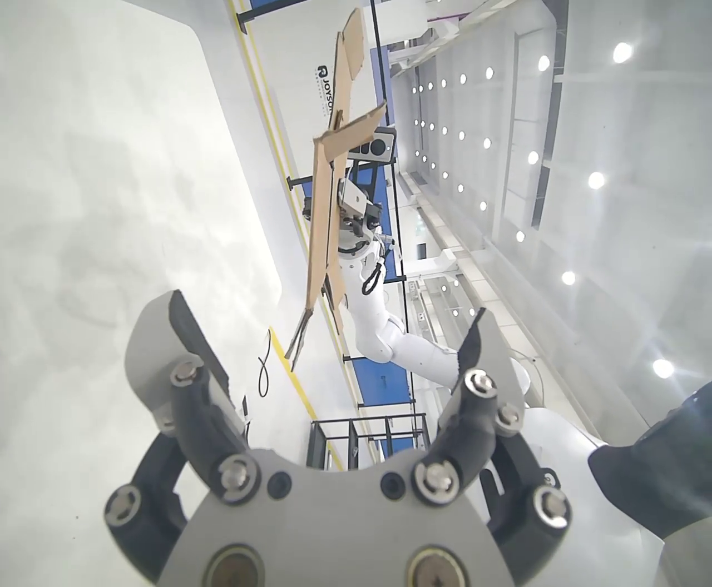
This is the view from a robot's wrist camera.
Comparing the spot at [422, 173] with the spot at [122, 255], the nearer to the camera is the spot at [122, 255].
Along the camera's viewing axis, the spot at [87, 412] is 22.5 cm out.
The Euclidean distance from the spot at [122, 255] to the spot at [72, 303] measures 7.9 cm.
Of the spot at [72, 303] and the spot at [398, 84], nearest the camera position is the spot at [72, 303].
